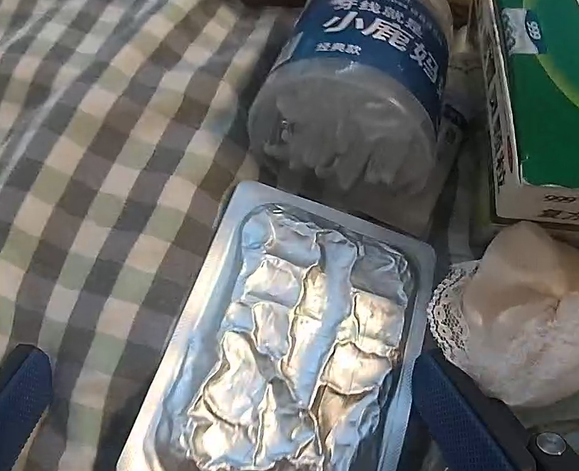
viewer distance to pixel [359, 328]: 0.114 m
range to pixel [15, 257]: 0.103 m
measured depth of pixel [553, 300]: 0.097 m
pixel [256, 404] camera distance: 0.099 m
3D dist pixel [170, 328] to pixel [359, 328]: 0.049 m
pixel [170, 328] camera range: 0.107 m
